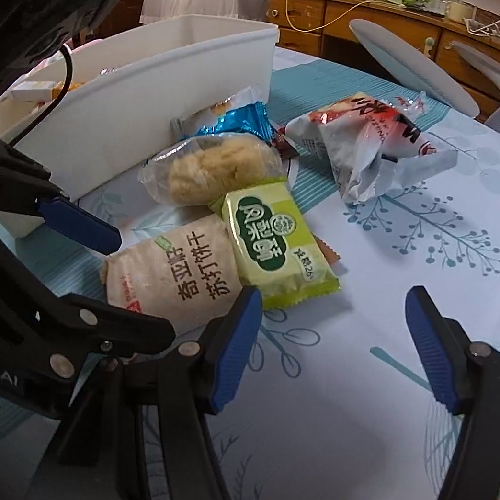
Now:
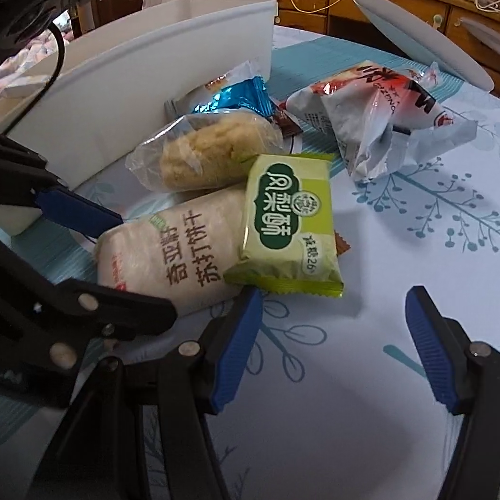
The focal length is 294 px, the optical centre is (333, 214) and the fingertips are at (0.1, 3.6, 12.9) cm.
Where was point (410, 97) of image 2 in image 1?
[397, 128]
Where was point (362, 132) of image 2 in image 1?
[354, 159]
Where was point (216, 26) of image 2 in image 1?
[221, 51]
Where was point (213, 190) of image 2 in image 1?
[216, 208]
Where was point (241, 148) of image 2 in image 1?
[244, 169]
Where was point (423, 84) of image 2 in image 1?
[410, 113]
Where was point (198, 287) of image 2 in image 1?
[210, 301]
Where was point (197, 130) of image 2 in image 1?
[204, 151]
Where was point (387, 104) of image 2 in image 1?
[377, 135]
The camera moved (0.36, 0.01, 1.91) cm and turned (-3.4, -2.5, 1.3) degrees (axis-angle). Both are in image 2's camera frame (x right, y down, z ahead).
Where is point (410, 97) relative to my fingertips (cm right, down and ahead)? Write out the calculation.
Same point in image 1: (397, 128)
Lens distortion: too large to triangulate
Estimated depth ≈ 14.6 cm
Right of the camera ≈ 4.1 cm
Down from the camera ≈ -6.3 cm
From the fingertips = (right, down, depth) - fingertips = (4.1, -6.3, 14.6) - (0.1, 3.6, 12.9) = (4.0, -9.9, 1.7) cm
Between the fingers? no
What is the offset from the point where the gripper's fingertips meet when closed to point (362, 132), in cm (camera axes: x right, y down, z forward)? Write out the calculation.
Same point in image 1: (354, 159)
Lens distortion: small
Without the rotation = (354, 159) rotated by (3.4, 2.5, -1.3) degrees = (366, 140)
Disparity in y = 140 - 132 = 8 px, too small to triangulate
Estimated depth ≈ 14.6 cm
Right of the camera = (x - centre x) · depth / focal length = (362 - 333) · 14.6 / 294 = 1.4 cm
Down from the camera = (y - centre y) · depth / focal length = (132 - 214) · 14.6 / 294 = -4.1 cm
From the fingertips = (right, down, depth) - fingertips = (1.4, -4.1, 14.6) - (0.1, 3.6, 12.9) = (1.3, -7.7, 1.7) cm
Between the fingers? no
